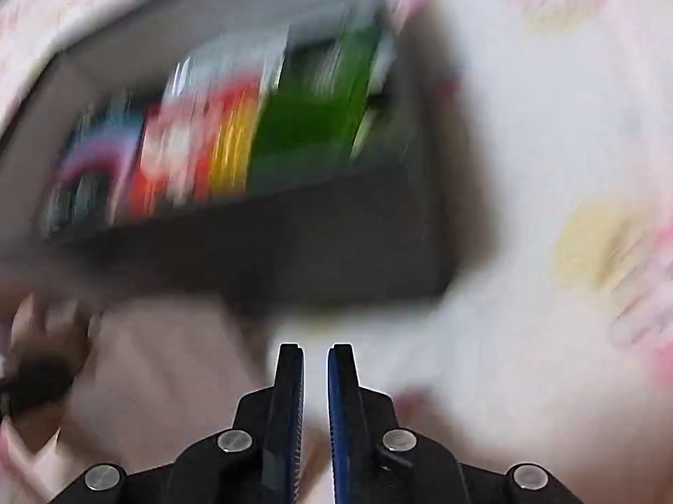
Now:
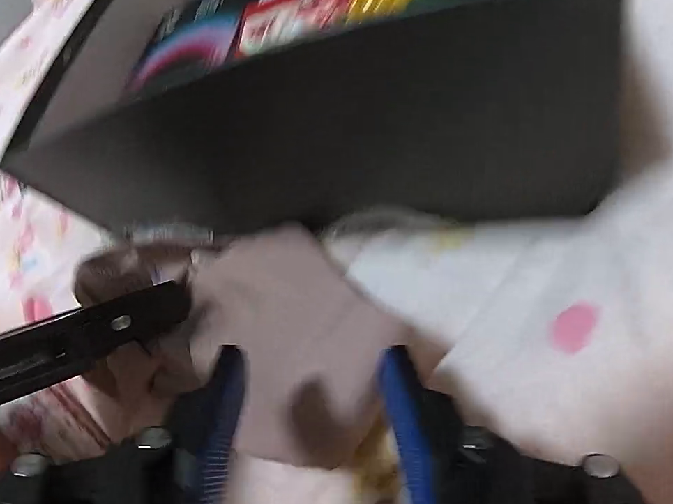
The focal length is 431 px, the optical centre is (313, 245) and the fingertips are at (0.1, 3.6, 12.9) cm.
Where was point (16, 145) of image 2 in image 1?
out of view
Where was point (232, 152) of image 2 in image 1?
[127, 272]
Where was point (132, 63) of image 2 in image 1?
[55, 156]
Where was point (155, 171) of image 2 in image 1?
[69, 281]
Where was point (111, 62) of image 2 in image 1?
[32, 167]
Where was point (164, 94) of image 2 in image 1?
[72, 241]
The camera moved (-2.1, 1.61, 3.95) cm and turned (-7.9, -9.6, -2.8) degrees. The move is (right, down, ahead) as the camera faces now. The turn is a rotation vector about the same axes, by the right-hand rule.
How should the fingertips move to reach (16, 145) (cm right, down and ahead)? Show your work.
Match in image 1: out of view, so can't triangulate
Estimated depth ~ 17.9 cm
Right of the camera ~ -15.3 cm
Down from the camera ~ -5.1 cm
Offset = (right, down, depth) - fingertips = (-15.3, -5.1, 17.9) - (0.1, 3.6, 12.9) = (-15.4, -8.7, 5.0) cm
Would closing now pinch that exact spot? no
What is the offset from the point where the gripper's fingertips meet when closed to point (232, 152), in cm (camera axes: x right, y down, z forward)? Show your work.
Match in image 1: (127, 272)
Lens distortion: too large to triangulate
Estimated depth ~ 13.6 cm
Right of the camera = (x - centre x) * depth / focal length = (232 - 313) * 13.6 / 431 = -2.6 cm
Down from the camera = (y - centre y) * depth / focal length = (152 - 245) * 13.6 / 431 = -2.9 cm
Offset = (right, down, depth) - fingertips = (-2.6, -2.9, 13.6) - (0.1, 3.6, 12.9) = (-2.7, -6.5, 0.7) cm
Would closing now pinch that exact spot? no
